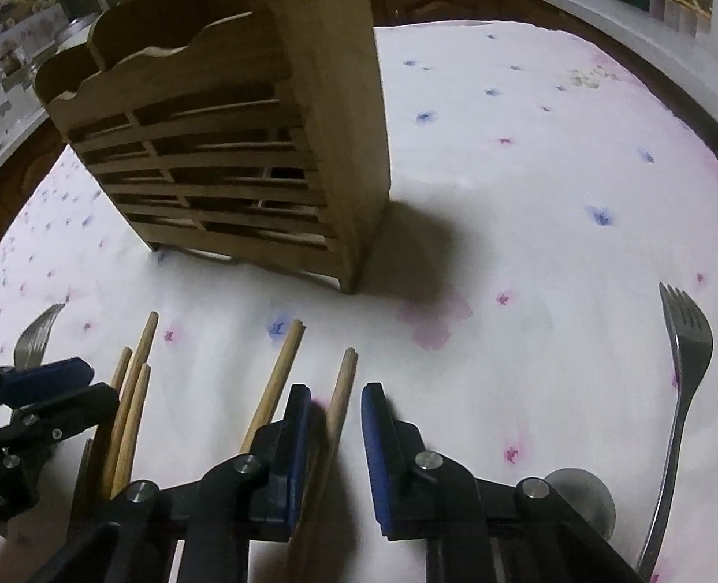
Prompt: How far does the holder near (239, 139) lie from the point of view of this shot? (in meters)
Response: 0.103 m

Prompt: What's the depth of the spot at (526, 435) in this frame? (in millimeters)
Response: 107 mm

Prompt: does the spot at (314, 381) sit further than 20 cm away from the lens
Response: No

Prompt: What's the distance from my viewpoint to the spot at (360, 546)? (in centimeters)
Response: 9.4 cm

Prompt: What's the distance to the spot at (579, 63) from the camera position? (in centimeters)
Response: 26.9 cm

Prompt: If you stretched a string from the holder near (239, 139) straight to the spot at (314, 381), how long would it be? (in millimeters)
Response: 91 mm

